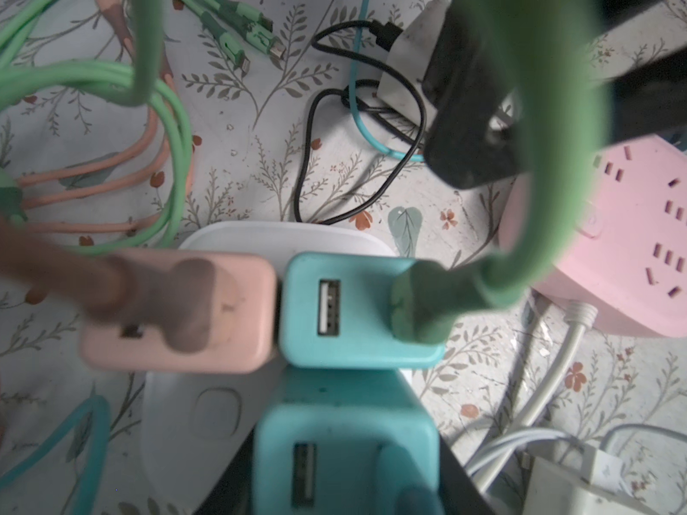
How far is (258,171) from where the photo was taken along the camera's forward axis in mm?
154

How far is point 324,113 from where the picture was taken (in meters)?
0.166

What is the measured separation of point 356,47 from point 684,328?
21.2 centimetres

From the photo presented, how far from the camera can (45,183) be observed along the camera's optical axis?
0.137 metres

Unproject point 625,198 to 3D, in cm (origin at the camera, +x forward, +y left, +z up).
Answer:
(14.5, -14.0, 2.7)

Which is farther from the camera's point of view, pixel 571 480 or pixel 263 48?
pixel 263 48

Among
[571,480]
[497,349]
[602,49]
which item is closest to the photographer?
[571,480]

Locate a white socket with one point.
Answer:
(286, 236)

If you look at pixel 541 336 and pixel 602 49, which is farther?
pixel 602 49

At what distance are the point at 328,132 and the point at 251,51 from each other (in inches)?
2.53

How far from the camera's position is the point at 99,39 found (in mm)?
156

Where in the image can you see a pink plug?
(179, 313)

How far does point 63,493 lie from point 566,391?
234 mm

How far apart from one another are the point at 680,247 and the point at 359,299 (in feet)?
0.589

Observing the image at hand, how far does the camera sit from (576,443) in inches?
5.60

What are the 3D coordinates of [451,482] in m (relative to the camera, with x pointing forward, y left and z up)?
(0.064, -0.024, -0.047)

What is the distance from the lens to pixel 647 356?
0.537 ft

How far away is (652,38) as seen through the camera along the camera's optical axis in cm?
21.5

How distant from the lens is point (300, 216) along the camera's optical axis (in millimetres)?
149
